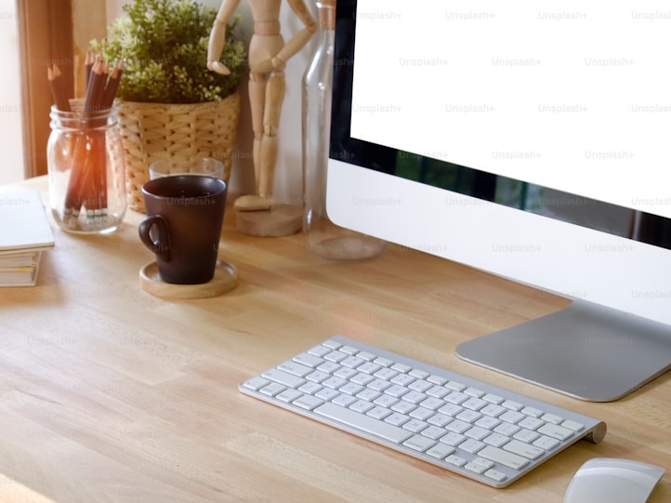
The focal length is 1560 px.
farther one between the monitor stand and the wicker basket planter: the wicker basket planter
sensor-to-white keyboard distance: 1.23 metres
the brown coffee mug camera distance: 1.44 metres
the glass jar at 86,170 range from camera: 1.59 metres
